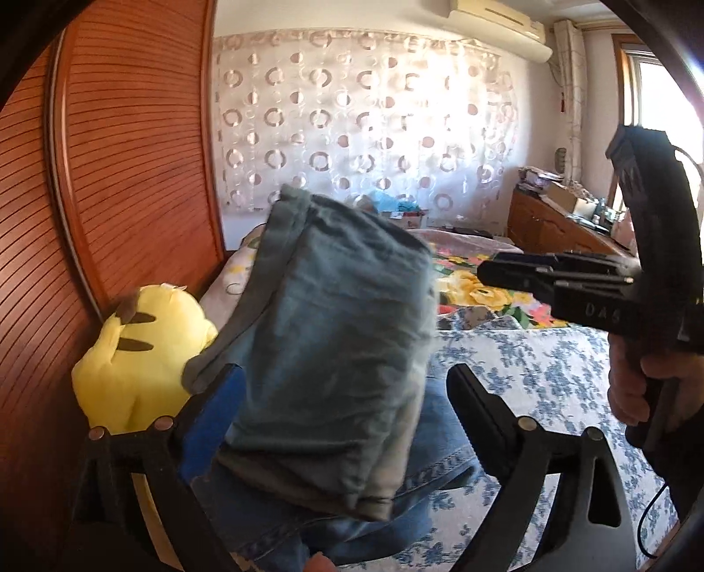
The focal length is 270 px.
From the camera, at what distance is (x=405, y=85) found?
1391 millimetres

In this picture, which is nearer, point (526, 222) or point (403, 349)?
point (403, 349)

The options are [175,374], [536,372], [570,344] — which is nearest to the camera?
[536,372]

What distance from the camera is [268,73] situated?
132.2cm

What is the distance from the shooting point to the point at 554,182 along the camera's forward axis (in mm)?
1365

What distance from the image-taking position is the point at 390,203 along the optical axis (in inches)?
70.63

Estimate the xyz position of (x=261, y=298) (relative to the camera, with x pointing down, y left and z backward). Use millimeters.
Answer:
(1, 58, -181)

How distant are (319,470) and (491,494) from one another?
0.582 feet

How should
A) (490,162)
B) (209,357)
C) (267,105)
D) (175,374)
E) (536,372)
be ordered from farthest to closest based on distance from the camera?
(490,162)
(267,105)
(175,374)
(536,372)
(209,357)

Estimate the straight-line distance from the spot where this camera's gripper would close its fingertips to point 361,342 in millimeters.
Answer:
29

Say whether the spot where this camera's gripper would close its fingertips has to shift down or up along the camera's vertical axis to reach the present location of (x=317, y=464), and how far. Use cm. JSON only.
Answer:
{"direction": "down", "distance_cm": 4.1}

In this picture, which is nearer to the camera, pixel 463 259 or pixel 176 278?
pixel 176 278

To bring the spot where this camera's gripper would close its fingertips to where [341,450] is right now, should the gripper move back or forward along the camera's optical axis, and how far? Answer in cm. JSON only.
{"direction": "back", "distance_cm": 2.0}

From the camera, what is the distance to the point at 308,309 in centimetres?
16.8

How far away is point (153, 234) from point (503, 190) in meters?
2.22

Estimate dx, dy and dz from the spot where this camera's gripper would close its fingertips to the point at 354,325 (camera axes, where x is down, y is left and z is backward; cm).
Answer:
(-1.7, -0.6, -3.3)

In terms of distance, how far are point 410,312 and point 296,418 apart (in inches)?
3.83

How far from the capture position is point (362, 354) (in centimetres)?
15.2

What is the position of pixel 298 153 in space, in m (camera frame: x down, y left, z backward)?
(-0.984, 0.327, -1.672)

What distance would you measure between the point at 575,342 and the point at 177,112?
115.8 cm

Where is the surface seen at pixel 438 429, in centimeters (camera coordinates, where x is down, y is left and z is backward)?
(8.0, -5.6, -14.4)

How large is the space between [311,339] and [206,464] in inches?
3.83

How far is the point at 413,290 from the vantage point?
186 mm

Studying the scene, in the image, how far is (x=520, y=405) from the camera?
0.784ft

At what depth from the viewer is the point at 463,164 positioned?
5.509 feet

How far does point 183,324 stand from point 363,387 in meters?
0.47

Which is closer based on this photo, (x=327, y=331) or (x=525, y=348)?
(x=327, y=331)
